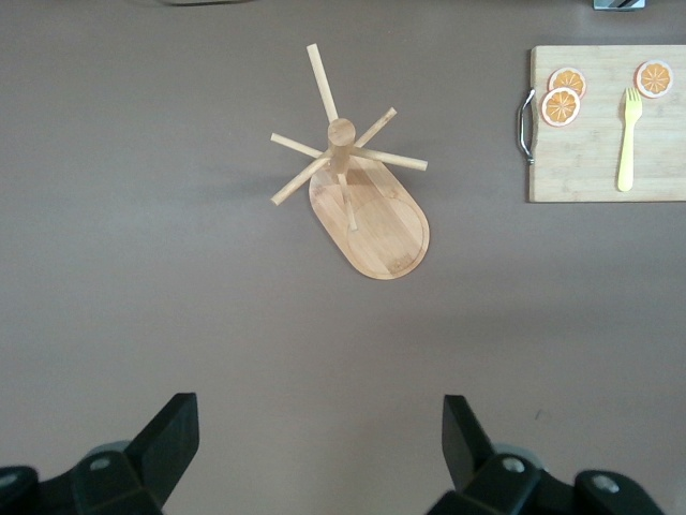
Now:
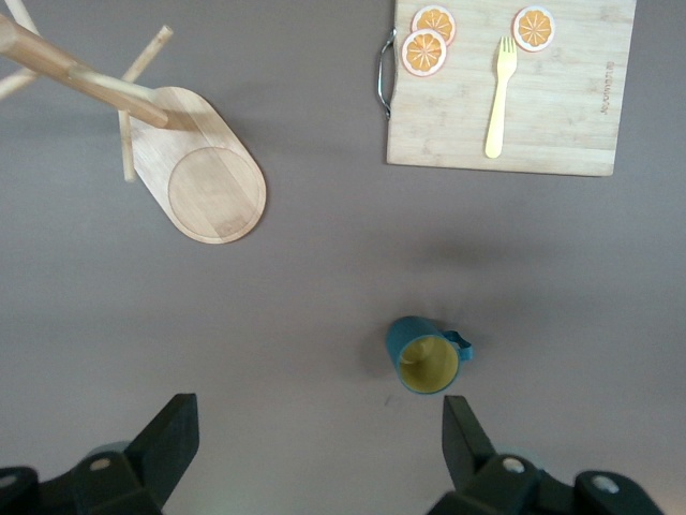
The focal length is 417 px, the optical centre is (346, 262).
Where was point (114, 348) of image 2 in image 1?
[297, 376]
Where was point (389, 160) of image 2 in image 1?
[533, 199]
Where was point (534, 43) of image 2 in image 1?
[655, 91]
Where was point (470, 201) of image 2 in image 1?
[603, 230]
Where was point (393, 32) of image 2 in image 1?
[532, 92]
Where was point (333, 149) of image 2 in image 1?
[483, 192]
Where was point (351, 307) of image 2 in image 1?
[502, 330]
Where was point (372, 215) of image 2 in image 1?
[518, 247]
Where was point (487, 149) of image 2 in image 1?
[619, 184]
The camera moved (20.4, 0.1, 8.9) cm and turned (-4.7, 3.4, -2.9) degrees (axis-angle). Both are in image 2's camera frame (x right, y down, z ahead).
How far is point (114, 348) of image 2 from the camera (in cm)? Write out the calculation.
In image 1: (297, 376)
Lens distortion: small
Without the rotation = (297, 376) rotated by (4.7, -3.4, 2.9) degrees = (268, 338)
Shift in x = 268 - 114 = 154 px
Pixels from centre = 268 - 346 = -78 px
Depth = (focal length × move right - pixels from centre × move ahead) / shift = (417 × 20.4 - (-78) × 8.9) / 154 = (8506.8 - (-694.2)) / 154 = 9201 / 154 = 59.7 cm
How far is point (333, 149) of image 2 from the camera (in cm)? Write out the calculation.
In image 1: (483, 192)
Lens distortion: small
Without the rotation = (483, 192) rotated by (4.7, -3.4, 2.9) degrees = (462, 164)
Shift in x = 462 - 333 = 129 px
Pixels from centre = 462 - 346 = 116 px
Depth = (focal length × move right - pixels from centre × move ahead) / shift = (417 × 20.4 - 116 × 8.9) / 129 = (8506.8 - 1032.4) / 129 = 7474.4 / 129 = 57.9 cm
